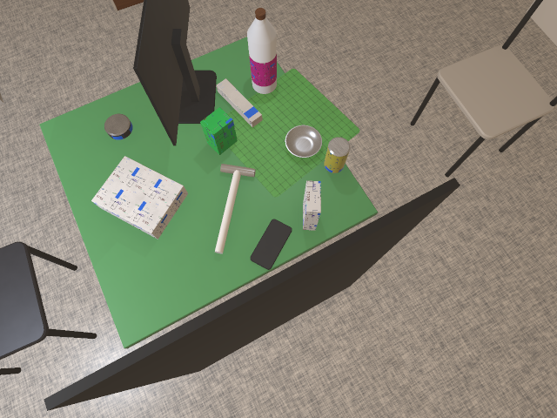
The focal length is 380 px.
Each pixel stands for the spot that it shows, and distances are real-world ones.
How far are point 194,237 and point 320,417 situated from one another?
1182mm

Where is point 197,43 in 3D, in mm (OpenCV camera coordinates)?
(-540, -1112, 2578)

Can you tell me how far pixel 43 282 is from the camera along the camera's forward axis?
2.028m

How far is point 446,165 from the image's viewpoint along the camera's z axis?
2.258 metres

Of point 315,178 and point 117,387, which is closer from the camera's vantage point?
point 117,387

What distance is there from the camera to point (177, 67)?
1162mm

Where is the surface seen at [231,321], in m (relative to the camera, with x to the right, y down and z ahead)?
(-0.103, 0.248, 0.847)

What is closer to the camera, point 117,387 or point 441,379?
point 117,387

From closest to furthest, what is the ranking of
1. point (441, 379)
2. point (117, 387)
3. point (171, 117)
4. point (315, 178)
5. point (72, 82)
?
point (117, 387)
point (171, 117)
point (315, 178)
point (441, 379)
point (72, 82)

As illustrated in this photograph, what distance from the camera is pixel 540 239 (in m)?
2.100

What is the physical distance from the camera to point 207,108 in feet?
4.357

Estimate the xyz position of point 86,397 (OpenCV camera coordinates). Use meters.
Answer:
(-0.369, 0.362, 0.739)

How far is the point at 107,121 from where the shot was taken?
1282 millimetres

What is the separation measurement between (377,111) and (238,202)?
4.918ft

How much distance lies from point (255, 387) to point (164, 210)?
1.133m

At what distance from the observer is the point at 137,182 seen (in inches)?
46.19

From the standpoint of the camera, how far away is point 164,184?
117.1 cm

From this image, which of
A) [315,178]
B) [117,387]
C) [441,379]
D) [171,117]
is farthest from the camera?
[441,379]

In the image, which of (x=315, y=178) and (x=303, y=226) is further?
(x=315, y=178)

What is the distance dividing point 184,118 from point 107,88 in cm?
145.2

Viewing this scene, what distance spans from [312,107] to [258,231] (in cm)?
48.3

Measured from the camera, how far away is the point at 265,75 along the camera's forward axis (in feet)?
4.161

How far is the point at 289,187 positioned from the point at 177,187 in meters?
0.347
